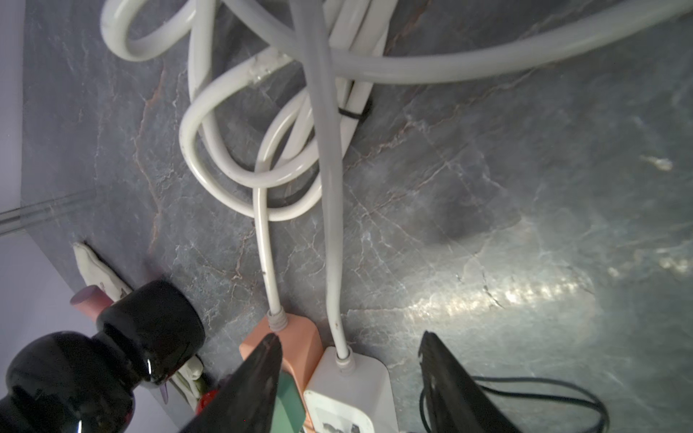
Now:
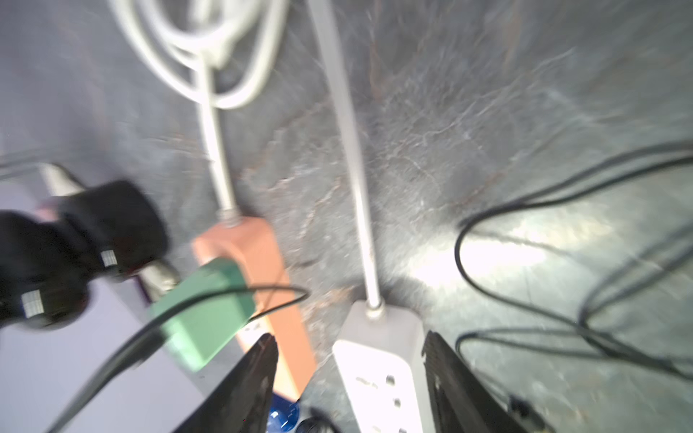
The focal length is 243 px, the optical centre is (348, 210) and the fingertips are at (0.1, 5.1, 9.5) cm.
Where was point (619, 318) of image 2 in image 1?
out of view
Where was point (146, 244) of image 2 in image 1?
[185, 346]
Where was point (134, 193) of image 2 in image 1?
[174, 295]
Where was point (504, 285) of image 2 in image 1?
out of view
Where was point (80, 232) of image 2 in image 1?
[118, 342]
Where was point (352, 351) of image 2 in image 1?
out of view
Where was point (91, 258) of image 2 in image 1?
[129, 368]
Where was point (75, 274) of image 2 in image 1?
[122, 392]
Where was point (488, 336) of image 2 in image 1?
out of view
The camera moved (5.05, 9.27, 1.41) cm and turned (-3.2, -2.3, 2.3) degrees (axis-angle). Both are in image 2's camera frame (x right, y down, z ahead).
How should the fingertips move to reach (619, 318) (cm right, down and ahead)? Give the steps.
Same point in image 1: out of view, so can't triangulate
Depth by eye: about 10.3 cm
Right of the camera: about 11.5 cm
Down from the camera: about 4.3 cm
From the fingertips = (right, down, depth) - fingertips = (11.5, 4.3, 10.3) - (0.1, 5.1, 9.5) = (11.4, -0.8, 0.8) cm
Would closing now pinch that exact spot? no
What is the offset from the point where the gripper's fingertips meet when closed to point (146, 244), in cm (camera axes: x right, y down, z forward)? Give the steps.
Same point in image 1: (185, 346)
Lens distortion: small
Without the rotation = (185, 346) rotated by (3.2, 2.3, -2.3) degrees = (208, 331)
Parallax in y = 331 - 244 = 87 px
Pixels from centre = 331 - 210 = 121 px
Depth = (focal length * move down - pixels from centre * move ahead) / parallax = (243 * 9.27 - 121 * 1.41) / 87 = (2252.61 - 170.61) / 87 = 2082 / 87 = 23.9 cm
Right of the camera = (x - centre x) * depth / focal length = (146 - 348) * 23.9 / 243 = -19.9 cm
Down from the camera = (y - centre y) * depth / focal length = (244 - 210) * 23.9 / 243 = 3.3 cm
From the fingertips = (right, down, depth) - fingertips = (-19.9, 3.3, 23.9) - (0.1, 5.1, 9.5) = (-20.0, -1.8, 14.4) cm
Would closing now pinch that exact spot? no
